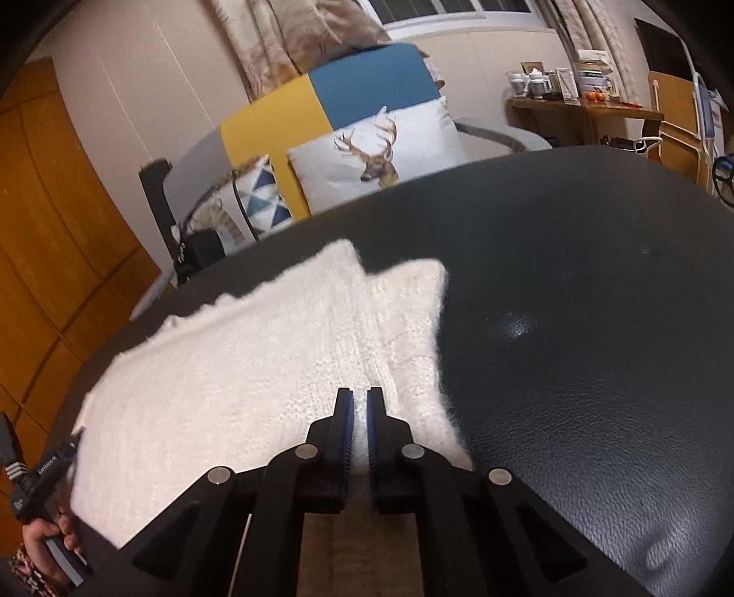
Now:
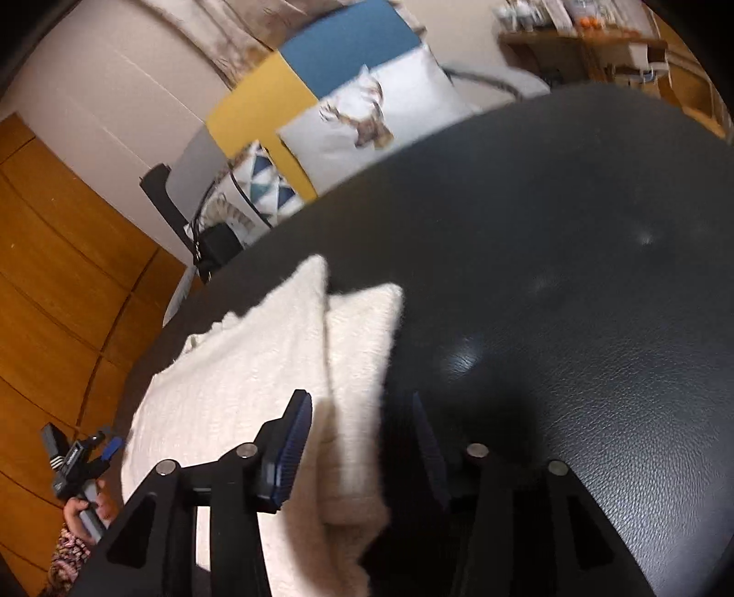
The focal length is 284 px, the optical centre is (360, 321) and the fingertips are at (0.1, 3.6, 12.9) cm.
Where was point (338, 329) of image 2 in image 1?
[382, 294]
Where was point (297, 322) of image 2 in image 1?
[335, 286]
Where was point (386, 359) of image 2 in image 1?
[438, 318]
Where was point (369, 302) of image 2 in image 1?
[418, 270]
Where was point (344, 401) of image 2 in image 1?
[399, 353]
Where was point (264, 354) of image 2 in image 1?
[287, 316]
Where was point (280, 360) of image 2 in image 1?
[313, 320]
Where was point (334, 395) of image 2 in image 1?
[387, 349]
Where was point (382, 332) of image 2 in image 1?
[434, 295]
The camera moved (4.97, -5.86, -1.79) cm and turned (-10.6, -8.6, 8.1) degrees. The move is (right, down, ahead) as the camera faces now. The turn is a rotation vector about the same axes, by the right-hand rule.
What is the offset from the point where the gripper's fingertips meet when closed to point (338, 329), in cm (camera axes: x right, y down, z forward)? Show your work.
In image 1: (382, 294)
Lens distortion: small
Without the rotation = (382, 294) rotated by (10.6, 8.6, -8.1) degrees = (419, 232)
Disparity in y = 232 - 329 = -97 px
Pixels from centre = 232 - 321 = -89 px
Depth = (focal length · move down - pixels from centre · move ahead) / disparity = (284 · (-5.86) - (-89) · (-1.79)) / (-97) = (-1664.24 - 159.31) / (-97) = -1823.55 / (-97) = 18.8 cm
Right of the camera = (x - centre x) · depth / focal length = (338 - 360) · 18.8 / 284 = -1.5 cm
Down from the camera = (y - centre y) · depth / focal length = (329 - 321) · 18.8 / 284 = 0.5 cm
From the fingertips = (right, down, depth) - fingertips = (-1.5, 0.5, 18.8) - (0.1, 3.6, 12.9) = (-1.6, -3.1, 5.9) cm
Would the fingertips close on that exact spot? no
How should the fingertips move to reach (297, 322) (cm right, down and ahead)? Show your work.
In image 1: (335, 286)
Lens distortion: small
Without the rotation = (335, 286) rotated by (10.6, 8.6, -8.1) degrees = (369, 232)
Disparity in y = 232 - 322 = -90 px
Pixels from centre = 232 - 321 = -89 px
Depth = (focal length · move down - pixels from centre · move ahead) / disparity = (284 · (-5.86) - (-89) · (-1.79)) / (-90) = (-1664.24 - 159.31) / (-90) = -1823.55 / (-90) = 20.3 cm
Right of the camera = (x - centre x) · depth / focal length = (297 - 360) · 20.3 / 284 = -4.5 cm
Down from the camera = (y - centre y) · depth / focal length = (322 - 321) · 20.3 / 284 = 0.1 cm
From the fingertips = (right, down, depth) - fingertips = (-4.5, 0.1, 20.3) - (0.1, 3.6, 12.9) = (-4.6, -3.5, 7.4) cm
Would the fingertips close on that exact spot? no
